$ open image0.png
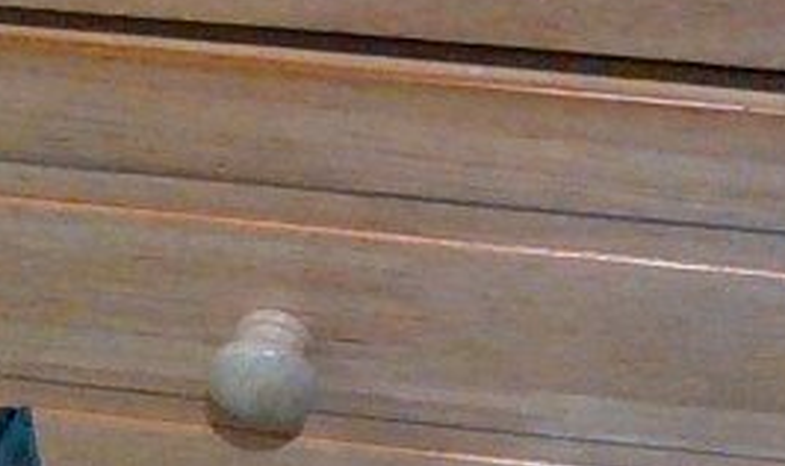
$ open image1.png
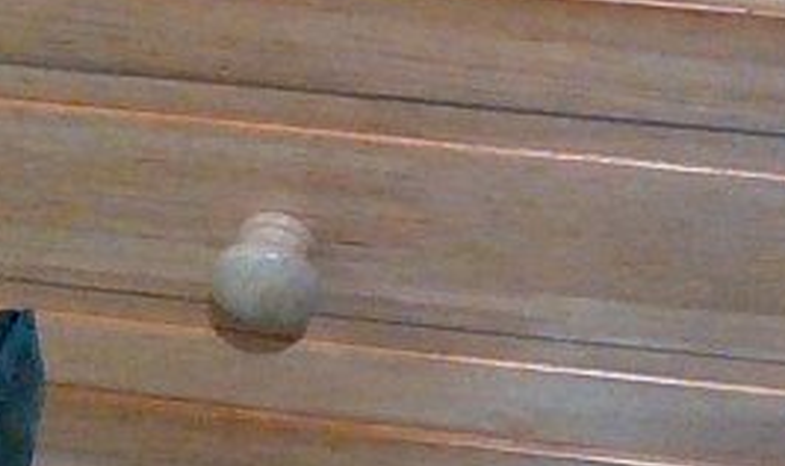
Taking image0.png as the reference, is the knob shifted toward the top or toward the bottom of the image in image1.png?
toward the top
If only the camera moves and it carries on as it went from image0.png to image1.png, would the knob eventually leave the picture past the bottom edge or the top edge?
the top edge
